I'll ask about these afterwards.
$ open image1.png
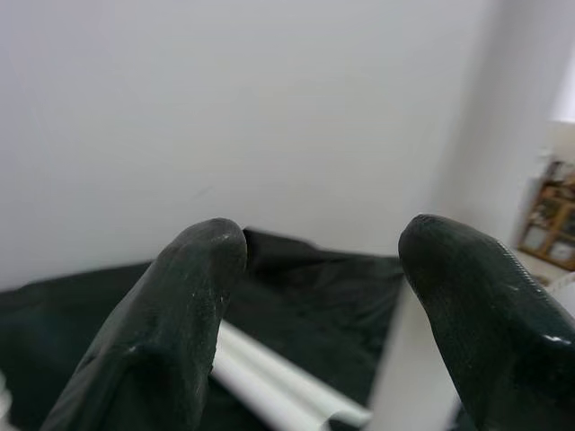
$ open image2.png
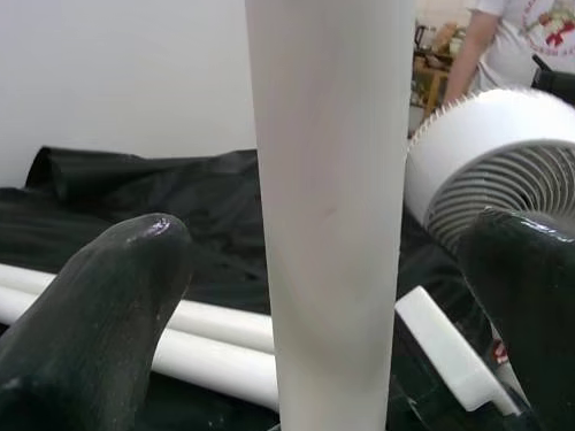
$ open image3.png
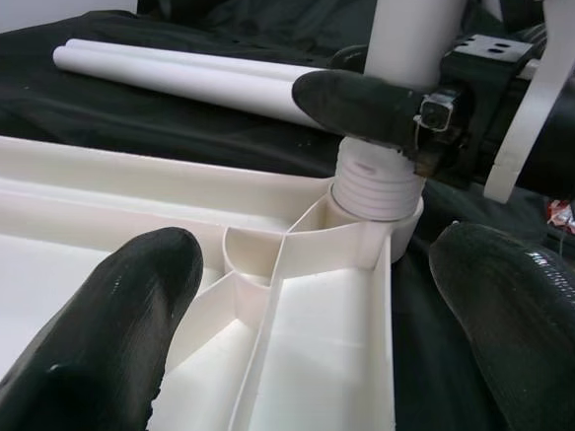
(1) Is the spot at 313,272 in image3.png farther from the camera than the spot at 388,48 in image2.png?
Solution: yep
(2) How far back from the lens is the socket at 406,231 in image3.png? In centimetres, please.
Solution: 23.8
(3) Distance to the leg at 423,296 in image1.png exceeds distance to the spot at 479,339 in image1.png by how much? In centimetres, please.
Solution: 2.0
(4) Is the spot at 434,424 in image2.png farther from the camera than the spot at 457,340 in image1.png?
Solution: yep
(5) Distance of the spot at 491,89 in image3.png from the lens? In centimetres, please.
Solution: 15.0
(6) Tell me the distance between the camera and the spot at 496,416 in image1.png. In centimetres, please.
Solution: 6.4
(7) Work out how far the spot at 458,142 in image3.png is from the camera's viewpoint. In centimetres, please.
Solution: 16.1
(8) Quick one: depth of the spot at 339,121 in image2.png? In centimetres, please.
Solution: 8.2
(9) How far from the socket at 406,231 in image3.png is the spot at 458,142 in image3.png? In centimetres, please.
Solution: 8.7
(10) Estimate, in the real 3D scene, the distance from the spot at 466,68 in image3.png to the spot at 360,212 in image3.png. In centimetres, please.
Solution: 9.3
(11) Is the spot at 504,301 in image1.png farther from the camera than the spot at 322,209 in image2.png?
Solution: nope
